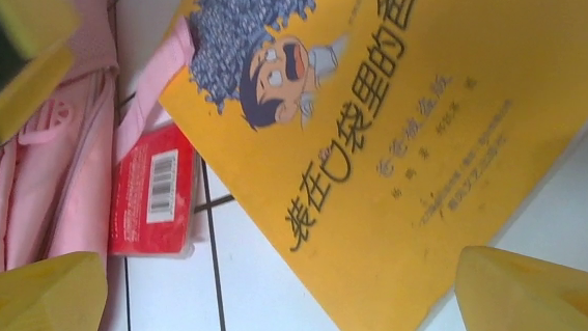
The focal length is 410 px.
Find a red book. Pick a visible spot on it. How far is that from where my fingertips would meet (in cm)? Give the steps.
Where the fingertips would meet: pixel (279, 270), depth ≈ 9.3 cm
Red book: pixel (157, 174), depth ≈ 25.6 cm
Ahead = object depth − fingertip depth = 25.6 − 9.3 = 16.3 cm
Right of the fingertips ≈ -7.3 cm
Down from the fingertips ≈ 0.0 cm
Total distance = √(ahead² + right² + down²) = √(16.3² + (-7.3)² + 0.0²) = 17.9 cm
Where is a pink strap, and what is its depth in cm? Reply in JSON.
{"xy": [174, 53], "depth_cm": 23.7}
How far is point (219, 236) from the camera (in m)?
0.222
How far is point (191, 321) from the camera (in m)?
0.229
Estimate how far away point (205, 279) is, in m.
0.226
